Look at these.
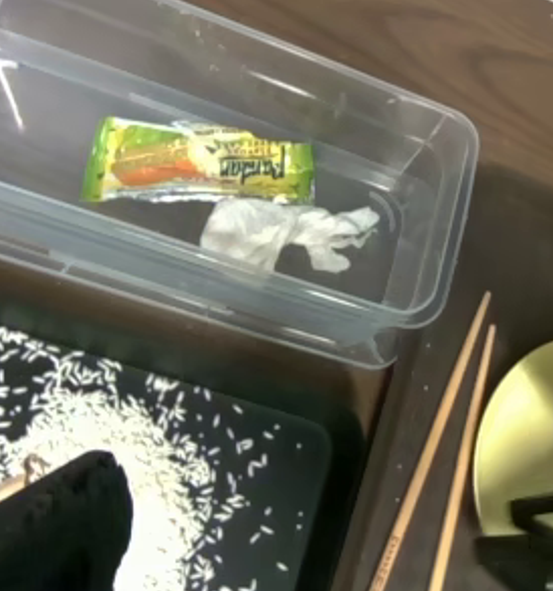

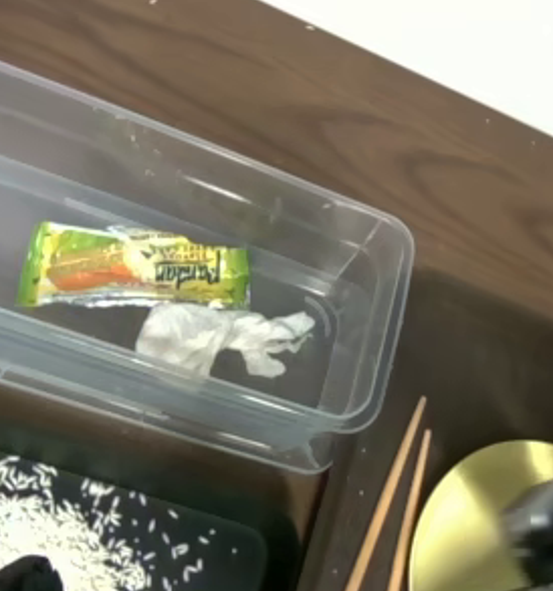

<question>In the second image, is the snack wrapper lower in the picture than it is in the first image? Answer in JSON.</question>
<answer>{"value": "yes"}</answer>
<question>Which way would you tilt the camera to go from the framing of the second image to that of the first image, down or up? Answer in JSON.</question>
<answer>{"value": "down"}</answer>
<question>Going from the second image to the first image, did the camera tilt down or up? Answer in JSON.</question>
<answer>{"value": "down"}</answer>
